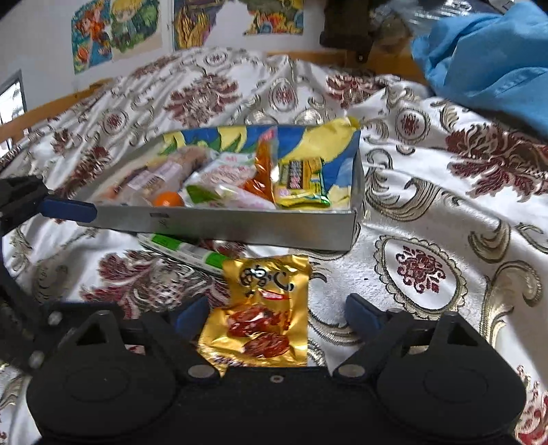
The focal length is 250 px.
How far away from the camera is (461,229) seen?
156mm

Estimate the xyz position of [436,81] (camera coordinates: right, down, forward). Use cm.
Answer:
(28.2, -27.4, 32.6)

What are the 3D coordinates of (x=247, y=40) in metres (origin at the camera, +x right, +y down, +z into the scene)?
(-0.121, -0.781, 0.798)

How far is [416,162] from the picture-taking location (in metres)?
0.26

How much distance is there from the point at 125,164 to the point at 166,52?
81.0cm

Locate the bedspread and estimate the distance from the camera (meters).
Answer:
[427,205], 0.183 meters

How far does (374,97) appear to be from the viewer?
0.45 meters

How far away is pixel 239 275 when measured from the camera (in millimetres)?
172

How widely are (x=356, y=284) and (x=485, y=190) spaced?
0.488 feet

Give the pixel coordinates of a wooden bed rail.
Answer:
[393, 65]

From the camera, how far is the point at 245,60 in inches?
20.87

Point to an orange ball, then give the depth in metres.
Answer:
[168,199], 0.224 metres

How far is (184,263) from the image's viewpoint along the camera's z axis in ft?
0.67

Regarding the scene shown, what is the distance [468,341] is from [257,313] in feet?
0.38

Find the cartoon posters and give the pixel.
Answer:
(116, 34)

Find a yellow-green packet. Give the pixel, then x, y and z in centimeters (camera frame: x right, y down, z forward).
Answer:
[301, 185], at (2.5, -5.3, 26.0)

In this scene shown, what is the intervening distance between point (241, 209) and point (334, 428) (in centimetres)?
16.8

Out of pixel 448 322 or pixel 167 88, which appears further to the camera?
pixel 167 88

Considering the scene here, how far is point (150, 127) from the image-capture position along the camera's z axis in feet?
1.48

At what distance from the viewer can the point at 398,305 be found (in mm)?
152

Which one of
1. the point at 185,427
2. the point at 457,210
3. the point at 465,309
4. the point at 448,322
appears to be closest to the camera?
the point at 185,427

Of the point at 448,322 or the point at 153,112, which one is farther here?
the point at 153,112
